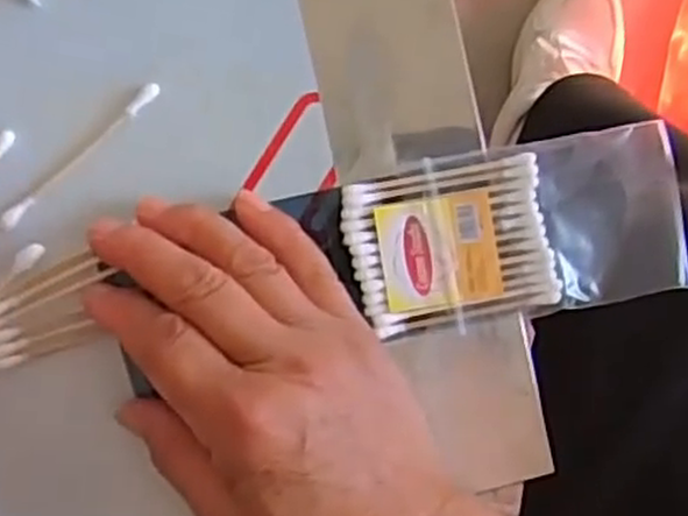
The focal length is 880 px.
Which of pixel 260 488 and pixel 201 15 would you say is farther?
pixel 201 15

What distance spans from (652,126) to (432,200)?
9.2 cm

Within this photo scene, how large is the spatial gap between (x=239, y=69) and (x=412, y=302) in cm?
10.6

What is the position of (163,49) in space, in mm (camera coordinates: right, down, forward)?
(-64, -75, 328)

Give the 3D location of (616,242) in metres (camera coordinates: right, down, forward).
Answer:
(0.106, -0.006, 0.334)

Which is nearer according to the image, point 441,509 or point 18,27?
point 441,509

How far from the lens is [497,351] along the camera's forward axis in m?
0.332

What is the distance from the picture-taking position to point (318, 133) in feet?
1.087

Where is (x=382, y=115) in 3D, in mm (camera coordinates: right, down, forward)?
(15, -53, 333)

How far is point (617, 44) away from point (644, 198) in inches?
18.59

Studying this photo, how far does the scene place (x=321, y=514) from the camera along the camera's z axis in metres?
0.278

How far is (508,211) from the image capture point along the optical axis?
327mm

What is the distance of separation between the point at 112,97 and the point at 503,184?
0.474 ft

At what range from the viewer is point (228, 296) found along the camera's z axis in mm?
293

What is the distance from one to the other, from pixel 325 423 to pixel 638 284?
0.449ft

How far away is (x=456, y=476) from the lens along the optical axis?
32.7cm

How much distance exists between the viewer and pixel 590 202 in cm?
33.3

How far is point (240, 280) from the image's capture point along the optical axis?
11.89 inches

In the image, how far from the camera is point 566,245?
33.1 centimetres

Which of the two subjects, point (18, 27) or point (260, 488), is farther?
point (18, 27)

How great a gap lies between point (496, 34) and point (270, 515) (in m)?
0.616
